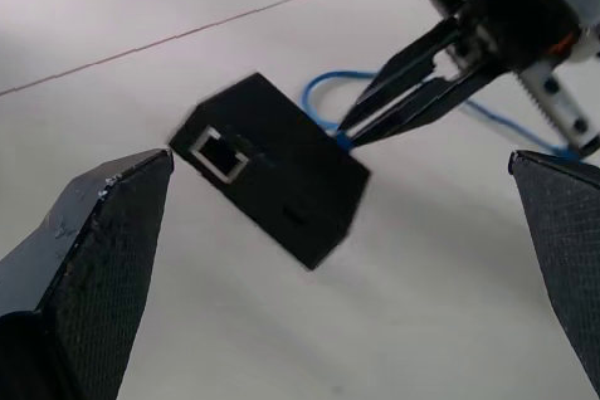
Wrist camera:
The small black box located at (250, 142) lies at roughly 16 centimetres from the camera.
